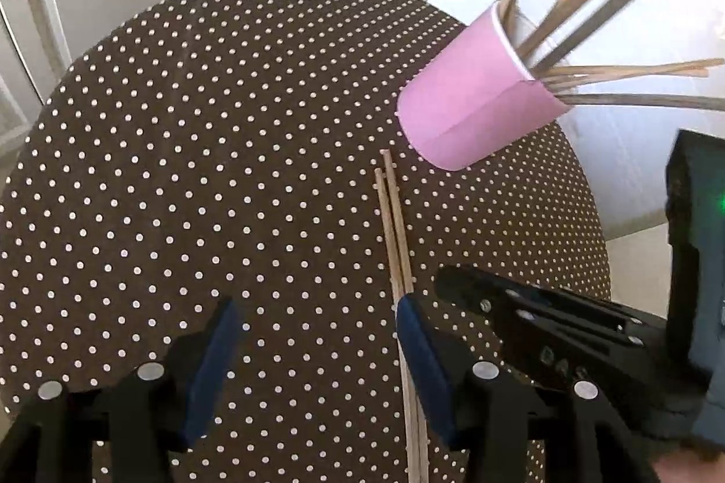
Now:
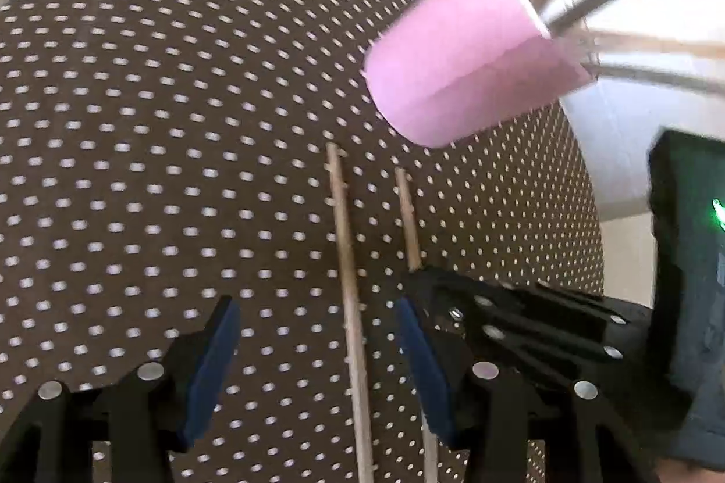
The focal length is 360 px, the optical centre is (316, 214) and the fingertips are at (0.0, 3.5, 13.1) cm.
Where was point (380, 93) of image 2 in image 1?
[409, 127]
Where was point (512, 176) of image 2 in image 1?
[520, 193]
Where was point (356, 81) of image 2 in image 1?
[389, 118]
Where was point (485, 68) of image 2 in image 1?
[488, 105]
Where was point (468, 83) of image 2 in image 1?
[476, 118]
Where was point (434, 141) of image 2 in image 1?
[453, 165]
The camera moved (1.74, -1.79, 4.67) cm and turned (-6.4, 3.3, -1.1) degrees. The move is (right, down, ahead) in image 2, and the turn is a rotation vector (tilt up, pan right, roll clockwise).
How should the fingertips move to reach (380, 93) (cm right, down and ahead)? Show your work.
In image 1: (409, 127)
Lens distortion: too large to triangulate
Depth ≈ 17.3 cm
Right of the camera ≈ 3.2 cm
Down from the camera ≈ -6.1 cm
Offset = (right, down, depth) − fingertips = (3.2, -6.1, 17.3) − (0.0, 3.5, 13.1) = (3.2, -9.6, 4.2) cm
Between the fingers? no
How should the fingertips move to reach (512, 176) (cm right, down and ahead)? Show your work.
In image 1: (520, 193)
Lens distortion: too large to triangulate
Depth ≈ 22.6 cm
Right of the camera ≈ 13.9 cm
Down from the camera ≈ -2.6 cm
Offset = (right, down, depth) − fingertips = (13.9, -2.6, 22.6) − (0.0, 3.5, 13.1) = (13.9, -6.1, 9.5) cm
Between the fingers? no
